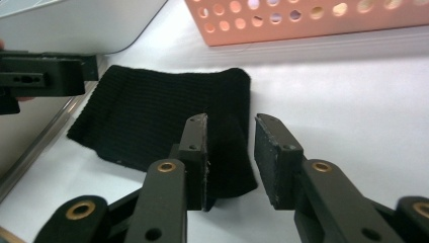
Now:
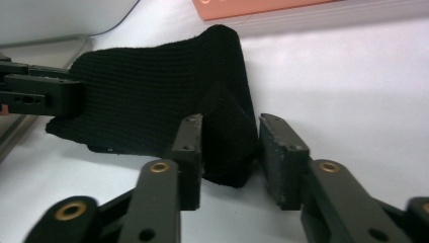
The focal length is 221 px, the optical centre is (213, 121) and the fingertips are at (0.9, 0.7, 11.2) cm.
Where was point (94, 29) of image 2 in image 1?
[110, 49]
